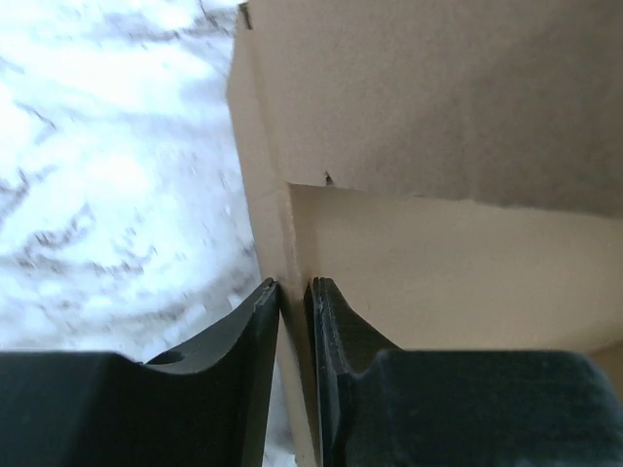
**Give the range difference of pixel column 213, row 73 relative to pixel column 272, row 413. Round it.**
~8 cm

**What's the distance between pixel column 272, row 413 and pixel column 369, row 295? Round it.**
~10 cm

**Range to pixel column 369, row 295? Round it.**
~19 cm

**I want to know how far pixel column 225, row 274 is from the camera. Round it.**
~18 cm

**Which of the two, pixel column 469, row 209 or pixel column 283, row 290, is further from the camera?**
Pixel column 469, row 209

